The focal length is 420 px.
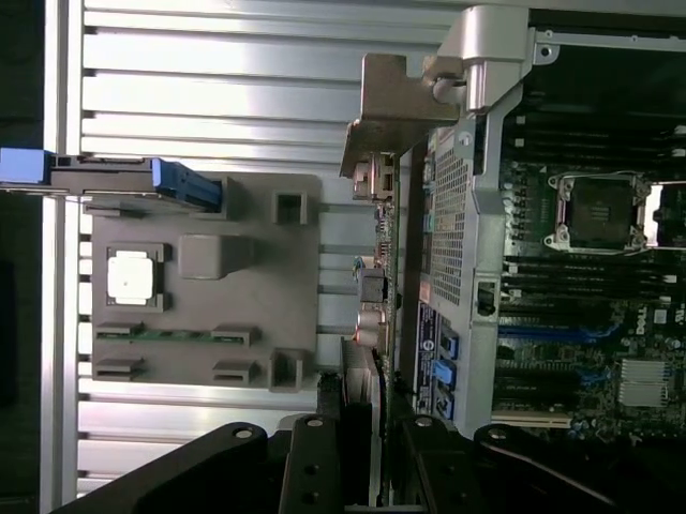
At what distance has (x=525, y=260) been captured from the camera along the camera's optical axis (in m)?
0.394

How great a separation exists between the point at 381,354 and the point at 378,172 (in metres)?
0.059

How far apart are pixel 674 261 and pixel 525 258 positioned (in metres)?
0.144

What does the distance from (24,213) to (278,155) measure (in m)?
1.162

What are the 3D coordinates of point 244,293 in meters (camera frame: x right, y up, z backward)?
(-0.094, -0.031, -0.410)

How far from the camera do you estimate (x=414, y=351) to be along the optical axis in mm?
403

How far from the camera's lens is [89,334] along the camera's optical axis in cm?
41.5

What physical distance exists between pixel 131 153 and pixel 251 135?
0.119m

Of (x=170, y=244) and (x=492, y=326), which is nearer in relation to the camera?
(x=492, y=326)

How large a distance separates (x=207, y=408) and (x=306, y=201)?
23.1 centimetres

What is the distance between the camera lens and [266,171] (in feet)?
1.347

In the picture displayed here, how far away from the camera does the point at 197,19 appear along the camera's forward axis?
402mm

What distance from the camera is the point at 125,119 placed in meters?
0.407

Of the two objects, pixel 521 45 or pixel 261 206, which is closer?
pixel 521 45

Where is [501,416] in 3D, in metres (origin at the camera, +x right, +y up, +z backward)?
(0.150, -0.145, -0.395)

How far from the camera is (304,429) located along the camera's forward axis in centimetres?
10.2

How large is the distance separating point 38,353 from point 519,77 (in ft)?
4.734

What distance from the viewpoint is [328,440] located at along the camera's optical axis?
0.096 meters

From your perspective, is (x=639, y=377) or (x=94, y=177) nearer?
(x=94, y=177)

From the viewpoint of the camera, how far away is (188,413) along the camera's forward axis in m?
0.422

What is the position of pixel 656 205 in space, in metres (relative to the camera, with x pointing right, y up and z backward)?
(0.287, 0.052, -0.381)
